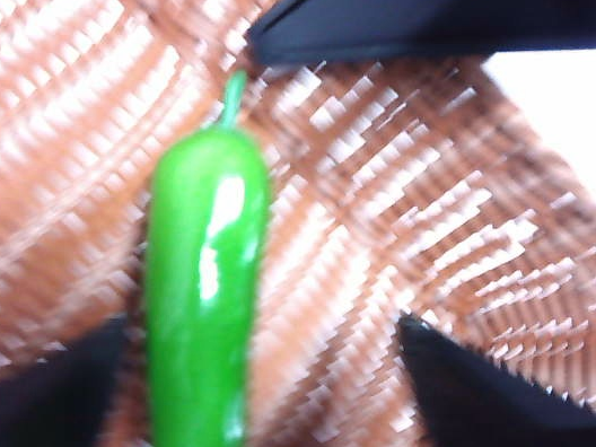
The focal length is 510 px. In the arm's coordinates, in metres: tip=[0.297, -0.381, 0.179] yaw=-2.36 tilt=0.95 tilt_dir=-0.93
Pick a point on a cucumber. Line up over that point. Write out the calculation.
Cucumber: pixel (203, 315)
Going straight down, the gripper lands at: (262, 329)
Gap right in the image ≈ -0.017 m
Gap up in the image ≈ -0.001 m
Image right, in the arm's axes = (cos(yaw), sin(yaw)) = (cos(-2.36), sin(-2.36)) = (-0.710, -0.704)
Image up, in the arm's axes = (-sin(yaw), cos(yaw)) = (0.704, -0.710)
Move = gap right × image right + gap up × image up = -0.017 × (-0.710, -0.704) + (-0.001) × (0.704, -0.710) = (0.011, 0.013) m
Goal = tip + move = (0.297, -0.381) + (0.011, 0.013) = (0.308, -0.368) m
Length of the move = √(0.011² + 0.013²) = 0.017 m
Lined up before moving (within 0.02 m)? 0.017 < 0.02, so yes
